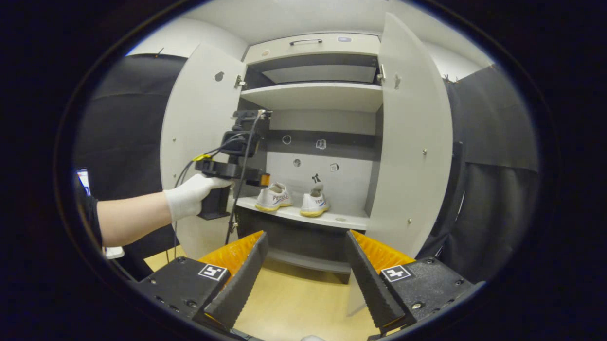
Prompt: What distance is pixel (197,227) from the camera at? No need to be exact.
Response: 36 centimeters

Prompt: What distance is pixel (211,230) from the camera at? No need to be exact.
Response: 41 centimeters

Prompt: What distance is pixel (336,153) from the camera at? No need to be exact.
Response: 67 centimeters

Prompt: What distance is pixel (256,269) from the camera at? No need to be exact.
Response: 10 centimeters

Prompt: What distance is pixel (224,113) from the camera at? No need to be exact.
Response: 43 centimeters

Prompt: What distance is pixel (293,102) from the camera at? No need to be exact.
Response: 58 centimeters

